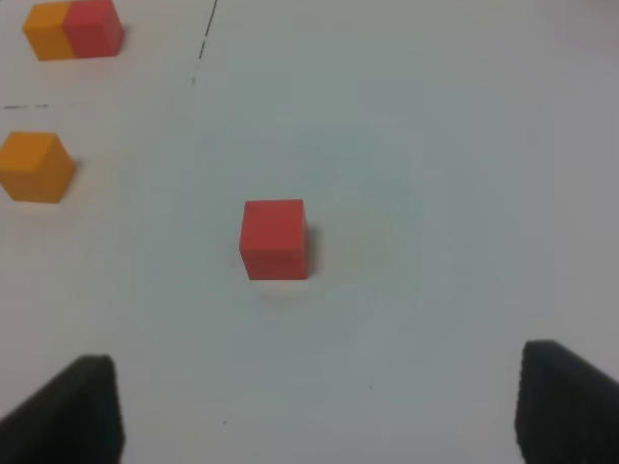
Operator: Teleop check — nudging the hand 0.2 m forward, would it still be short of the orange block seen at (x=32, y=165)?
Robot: yes
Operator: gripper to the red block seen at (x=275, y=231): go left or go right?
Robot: left
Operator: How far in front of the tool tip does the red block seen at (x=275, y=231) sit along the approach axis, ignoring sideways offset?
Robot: 26.7 cm
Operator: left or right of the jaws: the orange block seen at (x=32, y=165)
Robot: left
